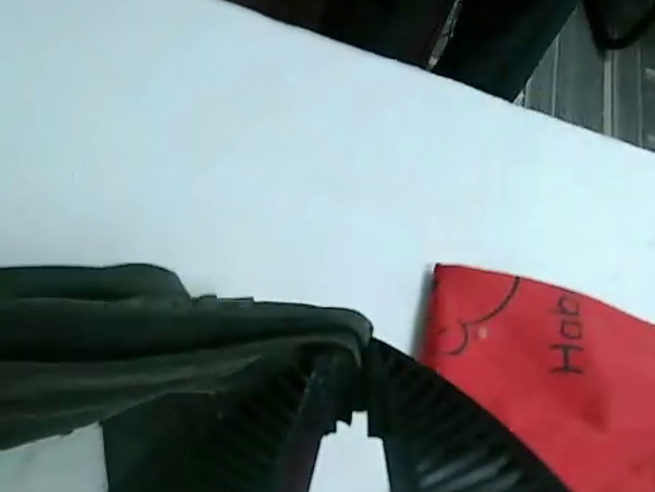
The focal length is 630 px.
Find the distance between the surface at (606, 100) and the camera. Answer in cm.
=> The surface at (606, 100) sits 144.1 centimeters from the camera.
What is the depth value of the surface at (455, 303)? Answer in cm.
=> The distance between the lens and the surface at (455, 303) is 35.0 centimeters.
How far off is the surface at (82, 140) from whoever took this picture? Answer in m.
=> From where the picture was taken, the surface at (82, 140) is about 0.378 meters away.
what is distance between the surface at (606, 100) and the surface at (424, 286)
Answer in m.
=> A string stretched from the surface at (606, 100) to the surface at (424, 286) would measure 1.277 meters.
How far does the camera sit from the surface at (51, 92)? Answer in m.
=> The z-distance from the camera to the surface at (51, 92) is 0.390 meters.
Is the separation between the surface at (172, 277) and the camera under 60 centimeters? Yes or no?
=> yes
